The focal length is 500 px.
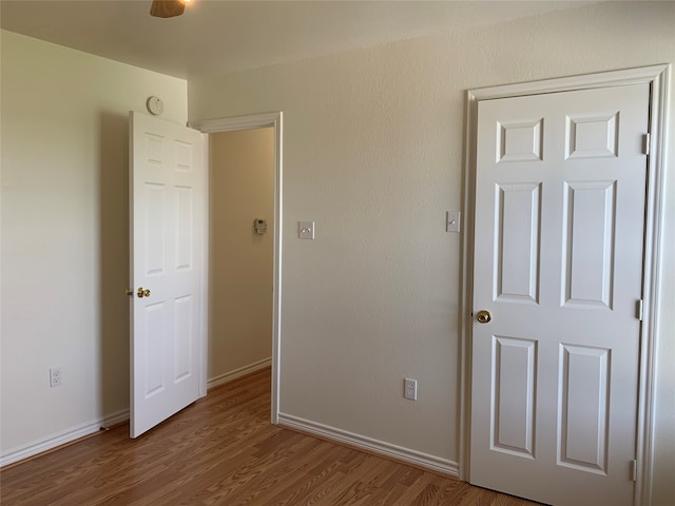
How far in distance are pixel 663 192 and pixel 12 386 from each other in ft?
11.2

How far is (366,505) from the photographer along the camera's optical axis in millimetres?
2453

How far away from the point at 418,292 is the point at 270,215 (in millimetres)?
2268

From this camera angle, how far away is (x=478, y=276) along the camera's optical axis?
8.47ft

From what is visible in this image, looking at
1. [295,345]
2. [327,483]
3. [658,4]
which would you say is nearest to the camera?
[658,4]

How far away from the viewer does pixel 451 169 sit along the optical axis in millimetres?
2662

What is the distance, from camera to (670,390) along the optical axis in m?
2.21

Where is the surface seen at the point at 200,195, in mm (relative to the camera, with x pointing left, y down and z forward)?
(1005, -423, 3703)

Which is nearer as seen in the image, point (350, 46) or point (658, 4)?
point (658, 4)

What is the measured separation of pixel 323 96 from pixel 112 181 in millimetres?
1479

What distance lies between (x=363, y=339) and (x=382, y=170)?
1.01m

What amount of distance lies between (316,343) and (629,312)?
5.77 ft

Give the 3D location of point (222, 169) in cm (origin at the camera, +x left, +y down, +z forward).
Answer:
(94, -69, 411)

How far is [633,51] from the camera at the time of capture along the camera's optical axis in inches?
87.2

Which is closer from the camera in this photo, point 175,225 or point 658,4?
point 658,4

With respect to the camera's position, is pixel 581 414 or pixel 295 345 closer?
pixel 581 414

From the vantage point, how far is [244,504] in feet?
8.04

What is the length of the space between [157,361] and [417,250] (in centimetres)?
187

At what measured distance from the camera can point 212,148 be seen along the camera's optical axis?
4043 mm

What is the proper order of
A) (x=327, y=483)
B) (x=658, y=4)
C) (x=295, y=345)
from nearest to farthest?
(x=658, y=4)
(x=327, y=483)
(x=295, y=345)

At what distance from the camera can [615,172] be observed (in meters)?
2.25

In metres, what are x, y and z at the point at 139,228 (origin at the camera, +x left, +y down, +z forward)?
(1.23, -0.15, 3.12)

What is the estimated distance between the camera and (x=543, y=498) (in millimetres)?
2469
